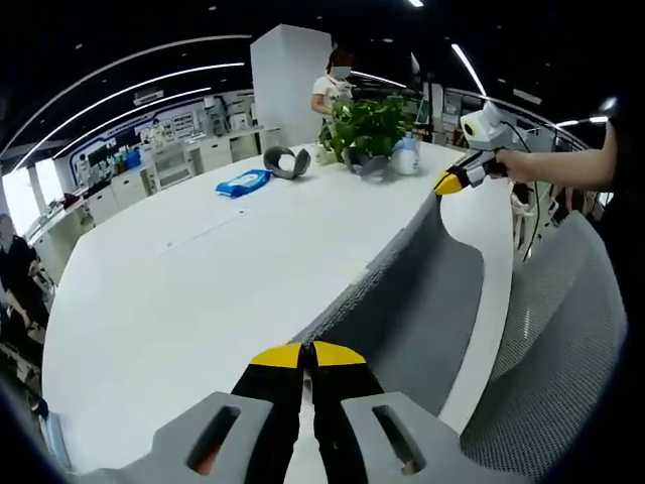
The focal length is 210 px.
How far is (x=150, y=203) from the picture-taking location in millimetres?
679

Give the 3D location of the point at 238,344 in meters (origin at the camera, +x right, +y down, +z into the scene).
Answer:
(-0.093, 0.121, 0.230)

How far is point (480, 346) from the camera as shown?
192mm

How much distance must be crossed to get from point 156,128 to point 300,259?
6.556 meters

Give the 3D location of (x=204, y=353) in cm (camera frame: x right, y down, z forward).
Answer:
(-13.7, 13.4, 21.6)

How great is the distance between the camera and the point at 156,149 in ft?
6.618

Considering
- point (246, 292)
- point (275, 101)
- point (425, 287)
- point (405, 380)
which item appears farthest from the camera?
point (275, 101)

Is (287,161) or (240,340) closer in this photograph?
(240,340)

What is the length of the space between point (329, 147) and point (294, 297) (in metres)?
0.642

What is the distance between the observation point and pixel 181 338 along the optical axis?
0.231 meters

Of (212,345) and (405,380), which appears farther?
(212,345)

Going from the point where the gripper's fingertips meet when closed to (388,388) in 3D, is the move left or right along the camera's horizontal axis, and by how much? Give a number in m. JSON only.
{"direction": "right", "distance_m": 0.077}

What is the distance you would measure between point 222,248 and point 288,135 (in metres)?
3.090

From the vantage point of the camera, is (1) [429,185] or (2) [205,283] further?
(1) [429,185]

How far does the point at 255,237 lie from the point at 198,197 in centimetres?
39.0

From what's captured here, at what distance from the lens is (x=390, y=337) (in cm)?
20.4

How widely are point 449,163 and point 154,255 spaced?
128.2cm

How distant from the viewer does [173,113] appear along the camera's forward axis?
417.4 cm

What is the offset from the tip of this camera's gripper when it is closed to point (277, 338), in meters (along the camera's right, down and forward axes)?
(-0.041, 0.061, 0.114)

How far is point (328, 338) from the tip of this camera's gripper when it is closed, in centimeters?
1.7

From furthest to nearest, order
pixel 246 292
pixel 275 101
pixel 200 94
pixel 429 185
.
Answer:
pixel 200 94
pixel 275 101
pixel 429 185
pixel 246 292

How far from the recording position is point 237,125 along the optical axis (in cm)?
304.7

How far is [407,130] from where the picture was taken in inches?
25.80

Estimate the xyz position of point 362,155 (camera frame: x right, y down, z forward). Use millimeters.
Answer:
(171, -317, 695)

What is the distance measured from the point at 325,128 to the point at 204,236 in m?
0.624

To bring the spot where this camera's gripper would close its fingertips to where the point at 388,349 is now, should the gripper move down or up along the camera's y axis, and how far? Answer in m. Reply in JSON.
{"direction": "down", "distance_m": 0.061}

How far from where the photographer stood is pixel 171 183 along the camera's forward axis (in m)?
2.082
